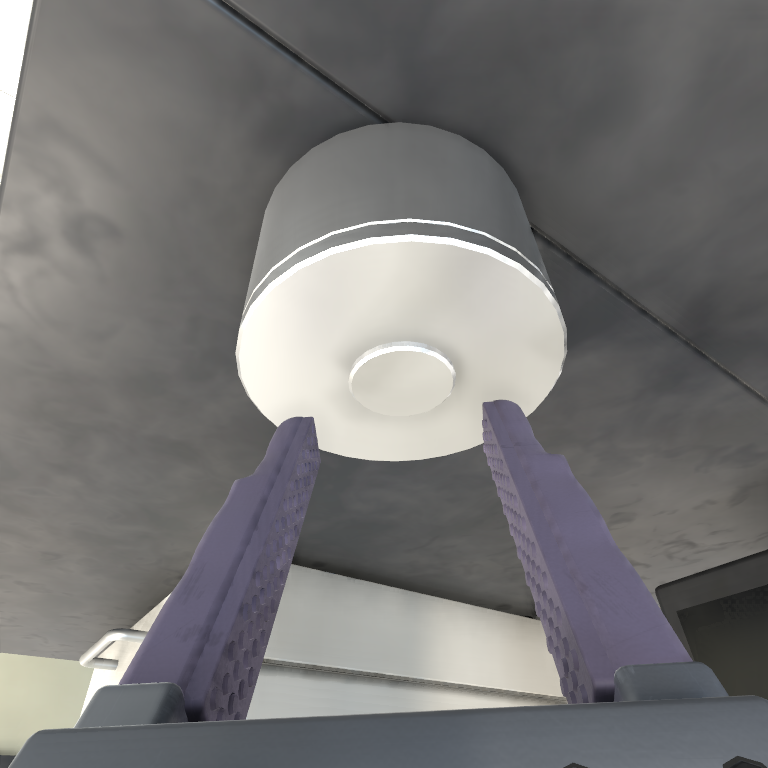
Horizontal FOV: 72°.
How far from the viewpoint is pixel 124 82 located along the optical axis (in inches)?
6.59

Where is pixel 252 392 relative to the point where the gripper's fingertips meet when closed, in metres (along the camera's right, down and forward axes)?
(-0.051, -0.013, 0.014)

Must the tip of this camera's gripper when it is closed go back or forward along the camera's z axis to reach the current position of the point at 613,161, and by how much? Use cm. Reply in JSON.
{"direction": "forward", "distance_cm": 2.4}

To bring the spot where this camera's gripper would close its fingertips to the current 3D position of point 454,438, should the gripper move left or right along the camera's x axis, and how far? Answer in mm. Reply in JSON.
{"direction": "right", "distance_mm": 23}

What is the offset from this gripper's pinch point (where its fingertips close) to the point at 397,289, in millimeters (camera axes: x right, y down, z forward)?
(-1, -42, -19)

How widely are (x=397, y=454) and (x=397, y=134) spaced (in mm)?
119

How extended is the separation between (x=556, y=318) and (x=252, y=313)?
0.299 feet

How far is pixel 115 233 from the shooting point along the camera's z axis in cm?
20.9

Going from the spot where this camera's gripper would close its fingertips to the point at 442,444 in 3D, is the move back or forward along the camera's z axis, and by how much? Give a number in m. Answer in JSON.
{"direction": "forward", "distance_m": 0.042}

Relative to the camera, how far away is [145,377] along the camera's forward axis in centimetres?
27.6

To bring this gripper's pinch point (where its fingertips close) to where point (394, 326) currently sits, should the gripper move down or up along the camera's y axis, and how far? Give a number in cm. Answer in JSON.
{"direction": "up", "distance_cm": 3.3}

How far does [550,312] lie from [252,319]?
3.51 inches

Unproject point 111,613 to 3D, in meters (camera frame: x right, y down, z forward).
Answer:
(-0.296, 0.250, 0.568)

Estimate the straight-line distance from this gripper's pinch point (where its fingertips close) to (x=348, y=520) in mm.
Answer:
262

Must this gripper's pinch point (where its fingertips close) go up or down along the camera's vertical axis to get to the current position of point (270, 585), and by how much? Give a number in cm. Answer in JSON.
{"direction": "down", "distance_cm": 2.5}

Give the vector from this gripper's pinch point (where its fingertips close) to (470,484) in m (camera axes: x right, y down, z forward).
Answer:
(0.057, 0.056, 0.205)

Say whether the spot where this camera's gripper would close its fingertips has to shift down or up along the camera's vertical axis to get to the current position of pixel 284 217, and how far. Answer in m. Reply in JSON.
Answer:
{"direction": "up", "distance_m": 0.069}

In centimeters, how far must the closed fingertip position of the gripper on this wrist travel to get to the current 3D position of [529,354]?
4.9

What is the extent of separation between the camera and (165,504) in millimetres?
383

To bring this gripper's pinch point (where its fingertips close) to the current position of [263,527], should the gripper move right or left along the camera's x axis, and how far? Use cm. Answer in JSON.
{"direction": "left", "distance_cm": 3.0}
